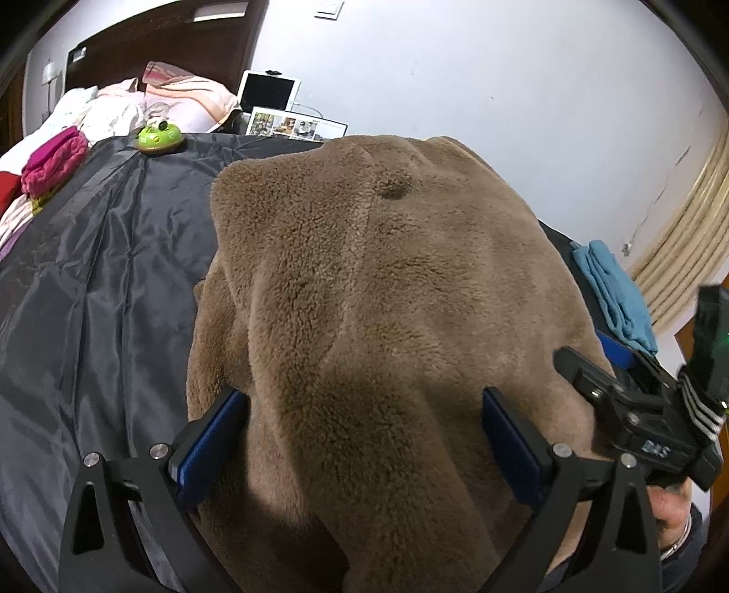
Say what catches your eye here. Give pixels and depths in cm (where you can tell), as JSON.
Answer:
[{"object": "dark sheet", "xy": [91, 297]}, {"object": "brown fleece garment", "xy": [387, 297], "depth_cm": 8.9}]

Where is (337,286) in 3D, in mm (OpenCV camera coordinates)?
(-7, -7, 85)

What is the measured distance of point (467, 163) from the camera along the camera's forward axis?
0.525ft

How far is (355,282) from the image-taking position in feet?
0.287

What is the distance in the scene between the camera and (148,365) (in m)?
0.125

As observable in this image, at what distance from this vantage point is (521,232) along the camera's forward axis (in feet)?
0.455

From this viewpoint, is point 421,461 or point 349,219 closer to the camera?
point 421,461

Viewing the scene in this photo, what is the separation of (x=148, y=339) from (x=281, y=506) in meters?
0.129

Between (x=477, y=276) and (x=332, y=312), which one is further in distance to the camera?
(x=477, y=276)

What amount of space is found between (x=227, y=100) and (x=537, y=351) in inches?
41.20

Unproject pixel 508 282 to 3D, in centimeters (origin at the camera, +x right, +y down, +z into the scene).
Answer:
(6.8, -1.3, 11.5)

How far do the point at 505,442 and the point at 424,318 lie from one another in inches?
2.00

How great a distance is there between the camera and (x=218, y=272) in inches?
4.12

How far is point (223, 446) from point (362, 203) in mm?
98

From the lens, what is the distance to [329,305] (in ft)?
0.270

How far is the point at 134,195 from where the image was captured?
199mm

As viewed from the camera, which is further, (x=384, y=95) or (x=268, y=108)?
(x=384, y=95)

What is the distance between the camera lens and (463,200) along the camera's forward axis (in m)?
0.132
